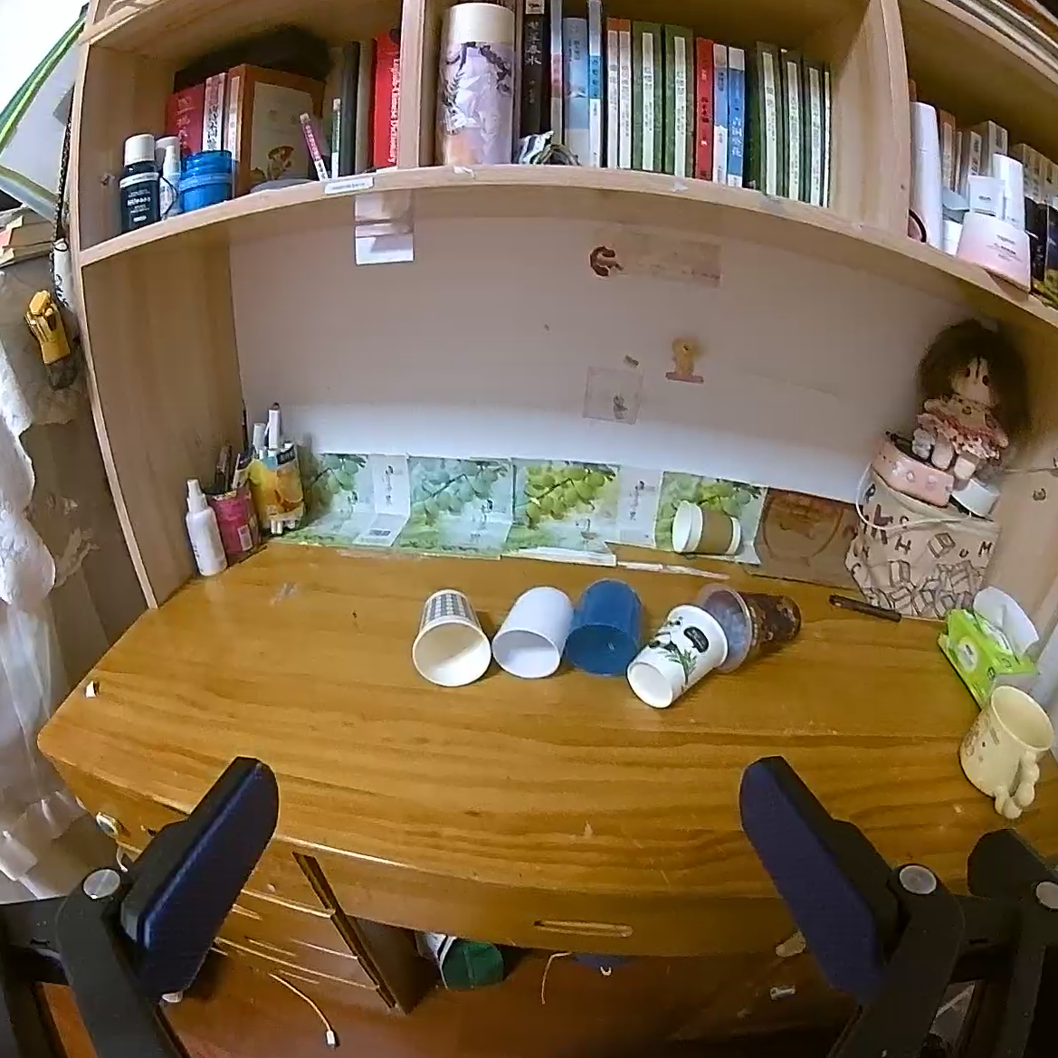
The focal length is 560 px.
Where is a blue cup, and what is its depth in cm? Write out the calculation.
Location: (604, 641)
Edges: (573, 618), (640, 636)
Size in the image = √((640 - 573)² + (636 - 618)²) = 69 px
Physical size ≈ 6.8 cm
Distance from the camera = focal length × physical size / size in the image = 560 × 6.8 / 69 = 55.2 cm
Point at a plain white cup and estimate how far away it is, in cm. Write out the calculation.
Location: (529, 645)
Edges: (519, 676), (546, 587)
Size in the image = √((546 - 519)² + (676 - 587)²) = 93 px
Physical size ≈ 9.6 cm
Distance from the camera = focal length × physical size / size in the image = 560 × 9.6 / 93 = 57.8 cm
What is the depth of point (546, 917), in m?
0.402
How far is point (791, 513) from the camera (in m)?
0.740
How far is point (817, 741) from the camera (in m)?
0.465
